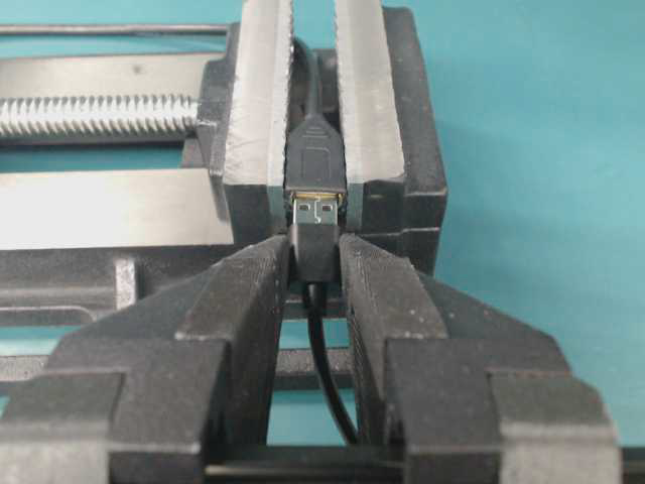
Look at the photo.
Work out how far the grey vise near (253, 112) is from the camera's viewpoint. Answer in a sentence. The camera depth at the grey vise near (253, 112) is 20.6 cm.
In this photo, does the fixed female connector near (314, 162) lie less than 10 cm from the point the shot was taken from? No
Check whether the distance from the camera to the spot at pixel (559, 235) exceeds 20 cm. Yes
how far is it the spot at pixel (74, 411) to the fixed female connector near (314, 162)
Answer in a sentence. The estimated distance from the fixed female connector near (314, 162) to the spot at pixel (74, 411) is 13.3 cm.
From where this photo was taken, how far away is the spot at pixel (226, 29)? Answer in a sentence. The picture puts the spot at pixel (226, 29) at a depth of 32.7 cm.
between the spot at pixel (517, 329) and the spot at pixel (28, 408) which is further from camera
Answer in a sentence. Given the spot at pixel (517, 329) and the spot at pixel (28, 408), the farther one from the lens is the spot at pixel (517, 329).
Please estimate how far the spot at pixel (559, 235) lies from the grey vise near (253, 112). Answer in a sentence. distance from the spot at pixel (559, 235) to the grey vise near (253, 112) is roughly 12.3 cm
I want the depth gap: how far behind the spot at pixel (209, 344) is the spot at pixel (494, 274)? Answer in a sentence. The spot at pixel (494, 274) sits deeper in the scene than the spot at pixel (209, 344), by 14.4 cm.
